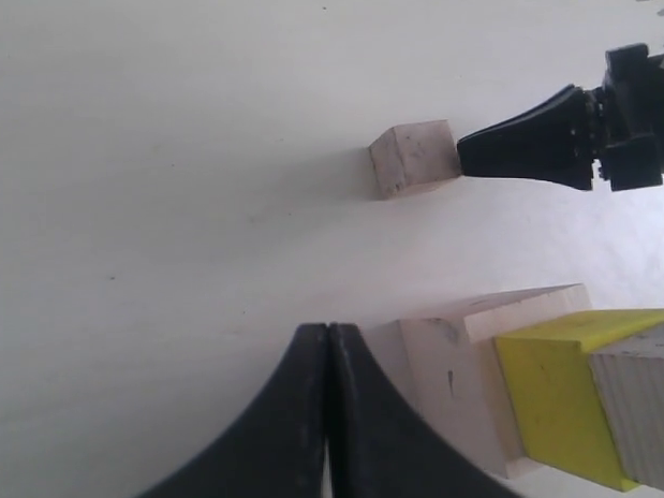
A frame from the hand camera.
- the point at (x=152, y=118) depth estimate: 12 inches
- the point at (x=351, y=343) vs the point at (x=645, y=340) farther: The point at (x=645, y=340)
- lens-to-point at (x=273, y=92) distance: 13 inches
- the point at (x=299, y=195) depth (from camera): 13 inches
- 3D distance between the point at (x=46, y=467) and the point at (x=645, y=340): 11 inches
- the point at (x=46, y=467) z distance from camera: 11 inches
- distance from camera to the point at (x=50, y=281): 11 inches
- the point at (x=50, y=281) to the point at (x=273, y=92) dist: 7 inches
